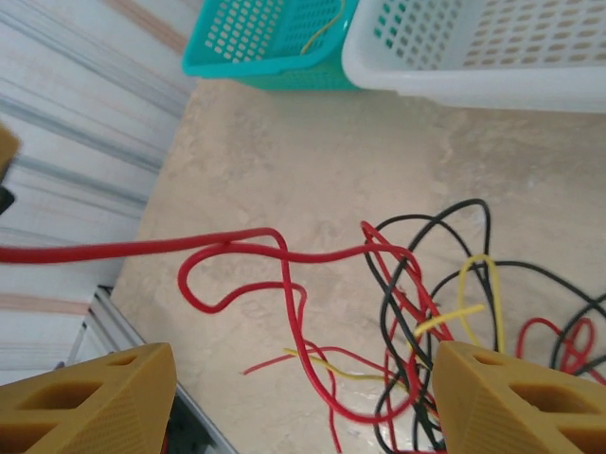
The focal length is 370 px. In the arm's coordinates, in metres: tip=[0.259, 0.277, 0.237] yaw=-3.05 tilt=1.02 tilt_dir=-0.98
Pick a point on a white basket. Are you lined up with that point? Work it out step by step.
White basket: at (506, 54)
Going straight down, the gripper lands at: (504, 367)
Offset right in the picture ≈ 0.046 m
Offset up in the picture ≈ 0.242 m
Picture right, in the arm's axes = (cos(yaw), sin(yaw)) = (cos(-3.05), sin(-3.05)) = (-0.996, -0.091)
Picture up, in the arm's axes = (-sin(yaw), cos(yaw)) = (0.091, -0.996)
Move = offset right × picture right + offset up × picture up = 0.046 × (-0.996, -0.091) + 0.242 × (0.091, -0.996) = (-0.024, -0.245) m
New position = tip + move = (0.259, 0.277) + (-0.024, -0.245) = (0.235, 0.032) m
Length of the move = √((-0.024)² + (-0.245)²) = 0.246 m
Lined up (within 0.02 m)? 0.246 ≥ 0.02, so no
